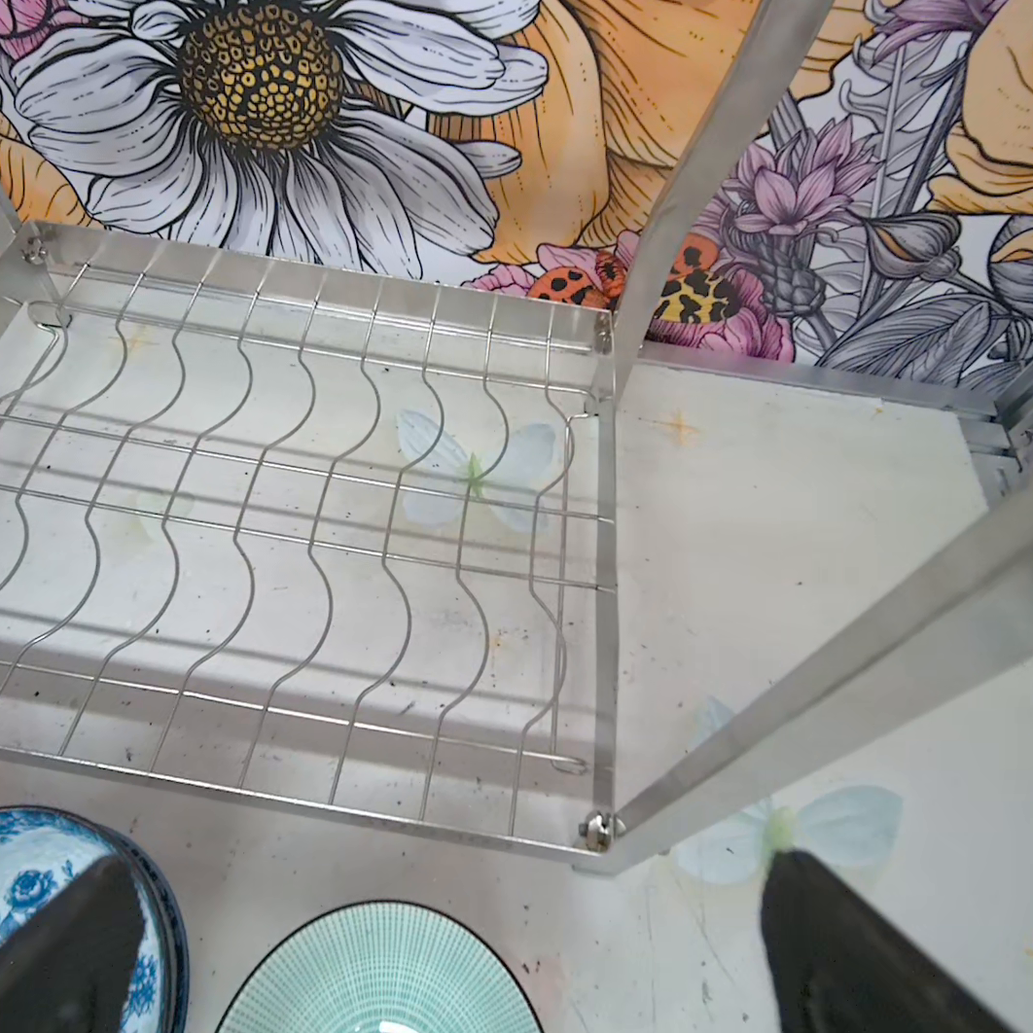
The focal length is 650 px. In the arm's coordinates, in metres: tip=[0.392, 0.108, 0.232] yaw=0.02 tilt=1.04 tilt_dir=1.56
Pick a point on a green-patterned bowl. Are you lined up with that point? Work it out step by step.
Green-patterned bowl: at (388, 986)
Going straight down, the gripper lands at: (421, 936)
Error right in the picture ≈ -0.011 m
Error up in the picture ≈ -0.014 m
Picture right, in the arm's axes = (cos(yaw), sin(yaw)) = (cos(0.02), sin(0.02)) = (1.000, 0.020)
Picture up, in the arm's axes = (-sin(yaw), cos(yaw)) = (-0.020, 1.000)
Move = error right × picture right + error up × picture up = -0.011 × (1.000, 0.020) + (-0.014) × (-0.020, 1.000) = (-0.011, -0.014) m
Goal = tip + move = (0.392, 0.108) + (-0.011, -0.014) = (0.381, 0.094) m
Length of the move = √((-0.011)² + (-0.014)²) = 0.018 m
Lined up (within 0.02 m)? 0.018 < 0.02, so yes
